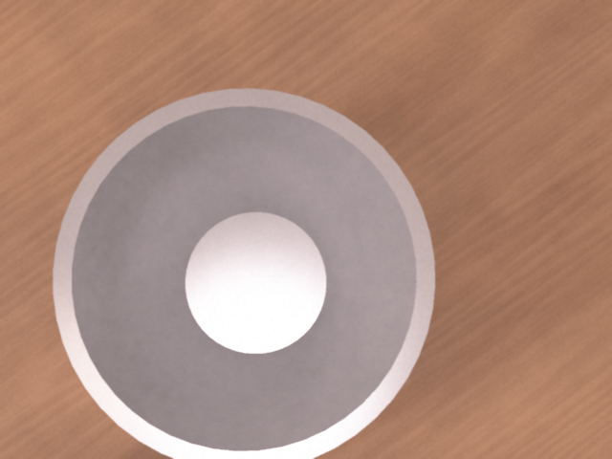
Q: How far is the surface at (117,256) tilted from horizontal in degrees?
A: 66 deg.
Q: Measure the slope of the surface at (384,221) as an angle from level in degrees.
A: 67 deg.
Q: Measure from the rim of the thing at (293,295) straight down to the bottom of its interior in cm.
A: 5.1 centimetres.
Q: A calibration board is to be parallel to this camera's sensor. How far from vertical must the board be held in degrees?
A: 85 deg.
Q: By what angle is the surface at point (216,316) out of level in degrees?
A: 0 deg.
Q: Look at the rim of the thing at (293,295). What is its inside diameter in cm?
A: 9.3 centimetres.
